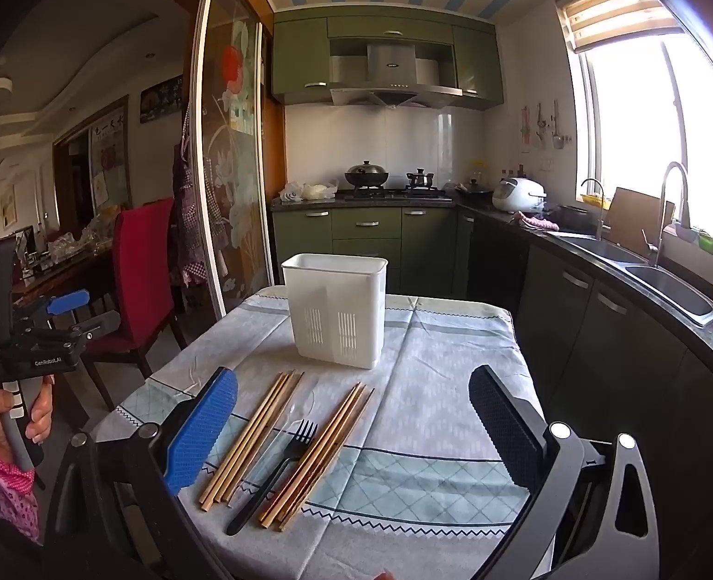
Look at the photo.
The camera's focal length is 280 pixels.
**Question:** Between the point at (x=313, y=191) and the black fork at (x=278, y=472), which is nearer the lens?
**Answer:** the black fork at (x=278, y=472)

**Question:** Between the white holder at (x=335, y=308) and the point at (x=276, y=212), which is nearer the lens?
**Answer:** the white holder at (x=335, y=308)

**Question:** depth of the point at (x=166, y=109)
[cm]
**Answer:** around 185.8 centimetres

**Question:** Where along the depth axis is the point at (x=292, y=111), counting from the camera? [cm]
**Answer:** around 201.8 centimetres

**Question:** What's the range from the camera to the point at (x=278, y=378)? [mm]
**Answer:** around 405 millimetres

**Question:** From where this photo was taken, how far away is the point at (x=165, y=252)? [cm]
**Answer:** around 115.3 centimetres

